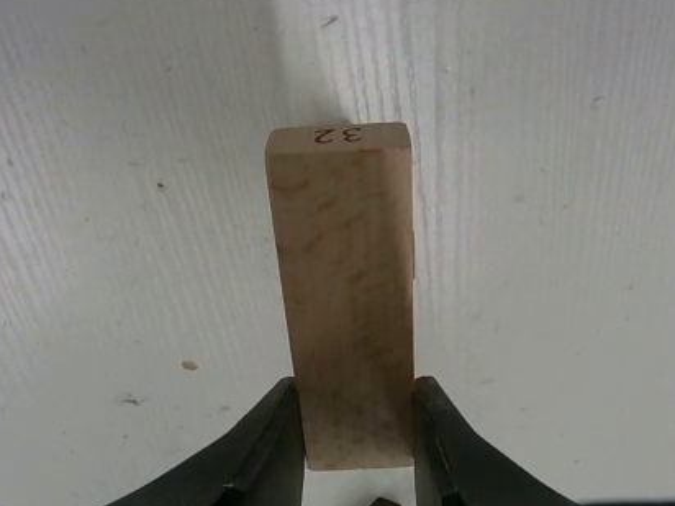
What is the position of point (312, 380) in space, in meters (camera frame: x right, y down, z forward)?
(-0.005, 0.026, 0.131)

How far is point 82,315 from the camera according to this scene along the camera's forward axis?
0.228m

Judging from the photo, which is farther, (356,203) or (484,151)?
(484,151)

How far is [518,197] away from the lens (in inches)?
9.05

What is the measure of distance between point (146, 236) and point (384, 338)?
11.9cm

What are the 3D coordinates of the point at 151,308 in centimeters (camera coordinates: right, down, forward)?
(-6.5, 2.0, 23.1)

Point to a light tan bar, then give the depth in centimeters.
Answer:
(343,271), 11.9 centimeters

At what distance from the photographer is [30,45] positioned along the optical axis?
0.189 m

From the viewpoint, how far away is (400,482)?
0.286 meters

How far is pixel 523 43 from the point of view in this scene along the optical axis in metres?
0.206

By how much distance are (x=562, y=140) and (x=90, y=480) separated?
0.225 meters

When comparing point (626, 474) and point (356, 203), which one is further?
point (626, 474)

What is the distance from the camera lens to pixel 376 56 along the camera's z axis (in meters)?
0.202

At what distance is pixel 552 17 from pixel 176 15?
0.113 m

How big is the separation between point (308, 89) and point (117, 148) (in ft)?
0.200

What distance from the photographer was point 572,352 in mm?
266

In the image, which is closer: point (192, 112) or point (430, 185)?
point (192, 112)

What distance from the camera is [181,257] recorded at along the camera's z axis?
224 mm
